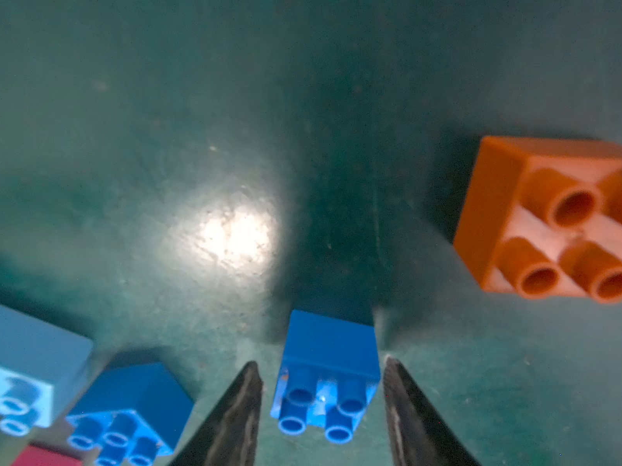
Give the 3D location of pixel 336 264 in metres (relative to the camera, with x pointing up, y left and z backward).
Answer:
(-0.010, -0.009, -0.090)

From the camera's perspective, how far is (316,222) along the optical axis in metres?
0.083

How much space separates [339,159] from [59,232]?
0.333ft

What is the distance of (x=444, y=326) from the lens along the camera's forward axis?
0.325 ft

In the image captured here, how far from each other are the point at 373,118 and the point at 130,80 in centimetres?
6.5

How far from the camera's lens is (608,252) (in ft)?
0.196

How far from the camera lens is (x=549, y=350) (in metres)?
0.100

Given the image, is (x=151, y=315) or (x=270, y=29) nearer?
(x=270, y=29)

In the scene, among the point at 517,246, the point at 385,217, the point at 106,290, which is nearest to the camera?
the point at 517,246

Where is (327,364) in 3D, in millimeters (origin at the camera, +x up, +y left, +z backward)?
(-39, -5, -83)

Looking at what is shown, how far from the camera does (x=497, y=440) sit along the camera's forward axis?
0.129m

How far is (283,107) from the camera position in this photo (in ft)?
0.228

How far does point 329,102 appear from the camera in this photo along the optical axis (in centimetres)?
6.8

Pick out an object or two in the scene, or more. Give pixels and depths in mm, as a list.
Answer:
- blue square brick [331,346]: 88 mm

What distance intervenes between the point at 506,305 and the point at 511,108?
0.063 meters

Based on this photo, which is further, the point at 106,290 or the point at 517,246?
the point at 106,290

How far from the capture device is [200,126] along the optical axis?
7.3 cm
